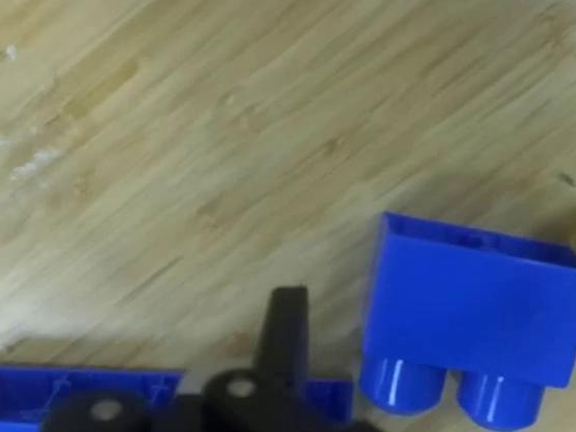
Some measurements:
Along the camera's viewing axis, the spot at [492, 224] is 24.2 cm out.
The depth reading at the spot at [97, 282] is 25.6 cm.
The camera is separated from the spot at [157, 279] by 25.4 cm.
